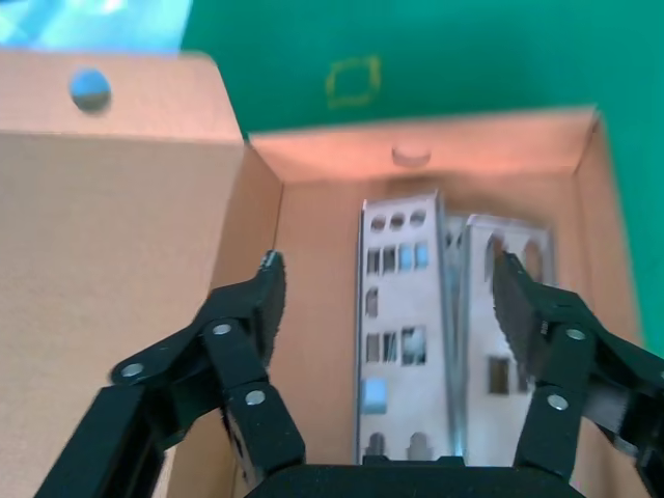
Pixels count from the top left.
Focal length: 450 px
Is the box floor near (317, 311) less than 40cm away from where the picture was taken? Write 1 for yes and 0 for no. 1
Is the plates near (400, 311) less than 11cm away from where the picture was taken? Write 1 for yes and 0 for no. 0
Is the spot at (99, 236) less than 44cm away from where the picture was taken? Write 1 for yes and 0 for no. 1
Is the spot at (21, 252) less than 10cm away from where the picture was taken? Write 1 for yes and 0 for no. 0
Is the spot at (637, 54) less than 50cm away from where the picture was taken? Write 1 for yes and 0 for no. 1
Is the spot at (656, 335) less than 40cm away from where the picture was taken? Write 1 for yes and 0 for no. 1
